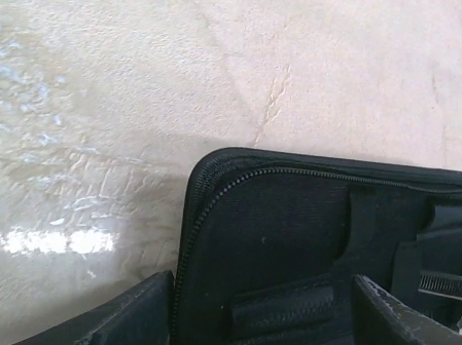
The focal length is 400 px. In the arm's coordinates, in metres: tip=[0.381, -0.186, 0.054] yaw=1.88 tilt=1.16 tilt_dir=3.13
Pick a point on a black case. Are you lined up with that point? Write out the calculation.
Black case: pixel (282, 227)
Going straight down, the gripper lands at: (247, 289)
Gap right in the picture ≈ 0.008 m
Gap up in the picture ≈ 0.024 m
Picture right, in the arm's axes = (cos(yaw), sin(yaw)) = (cos(1.88), sin(1.88)) = (-0.304, 0.953)
Picture up, in the arm's axes = (-sin(yaw), cos(yaw)) = (-0.953, -0.304)
Move = gap right · picture right + gap up · picture up = 0.008 · (-0.304, 0.953) + 0.024 · (-0.953, -0.304) = (-0.025, 0.000) m
Target = tip + move = (0.381, -0.186) + (-0.025, 0.000) = (0.356, -0.186) m
Length of the move = √((-0.025)² + 0.000²) = 0.025 m
Lined up (within 0.02 m)? 0.025 ≥ 0.02, so no
